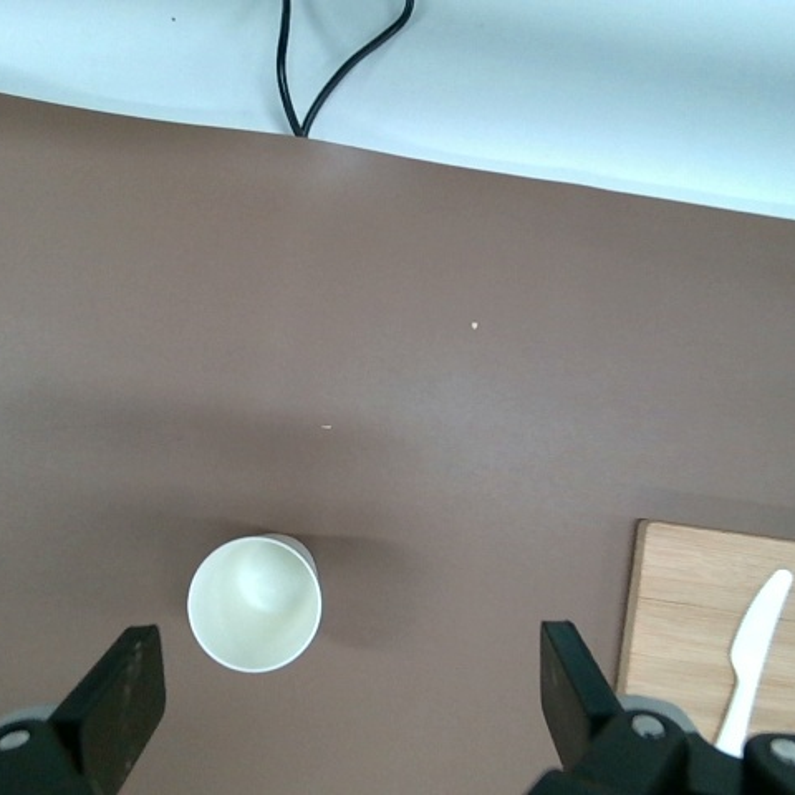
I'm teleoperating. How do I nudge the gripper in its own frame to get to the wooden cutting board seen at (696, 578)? 0.221 m right / 0.093 m down / 0.260 m forward
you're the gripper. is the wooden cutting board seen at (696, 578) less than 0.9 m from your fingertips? yep
